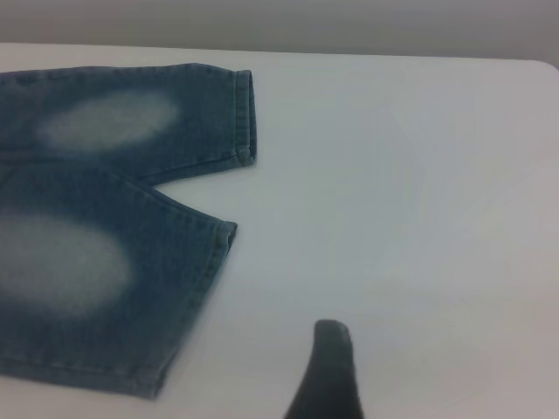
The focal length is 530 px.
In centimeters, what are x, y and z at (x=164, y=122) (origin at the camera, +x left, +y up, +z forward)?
(13.6, 11.3, 65.7)

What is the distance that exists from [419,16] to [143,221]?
0.501 meters

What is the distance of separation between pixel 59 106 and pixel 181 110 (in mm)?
156

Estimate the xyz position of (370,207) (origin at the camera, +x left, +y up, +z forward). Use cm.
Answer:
(-10.2, 0.7, 56.3)

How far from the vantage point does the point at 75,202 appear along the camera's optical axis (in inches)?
22.35

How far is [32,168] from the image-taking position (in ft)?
1.969

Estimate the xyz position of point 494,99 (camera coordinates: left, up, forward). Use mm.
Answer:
(-275, 143, 671)

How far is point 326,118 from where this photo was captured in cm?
66.0

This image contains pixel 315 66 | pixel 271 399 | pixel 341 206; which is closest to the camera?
pixel 271 399

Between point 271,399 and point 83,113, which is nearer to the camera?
point 271,399

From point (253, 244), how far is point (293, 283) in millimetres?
61

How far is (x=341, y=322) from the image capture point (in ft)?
1.563

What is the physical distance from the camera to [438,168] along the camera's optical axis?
0.597m

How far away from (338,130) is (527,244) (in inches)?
9.67

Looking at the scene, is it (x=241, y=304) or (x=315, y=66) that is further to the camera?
(x=315, y=66)

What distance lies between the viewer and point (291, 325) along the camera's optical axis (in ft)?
1.560

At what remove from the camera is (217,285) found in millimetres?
504

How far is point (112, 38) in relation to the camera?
848 millimetres

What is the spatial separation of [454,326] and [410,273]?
0.207ft

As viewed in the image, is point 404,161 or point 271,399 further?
point 404,161

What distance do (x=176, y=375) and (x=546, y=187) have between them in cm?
42.7

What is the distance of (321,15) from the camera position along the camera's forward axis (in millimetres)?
780

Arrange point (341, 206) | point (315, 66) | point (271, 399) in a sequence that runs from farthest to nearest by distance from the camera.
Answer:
point (315, 66) → point (341, 206) → point (271, 399)
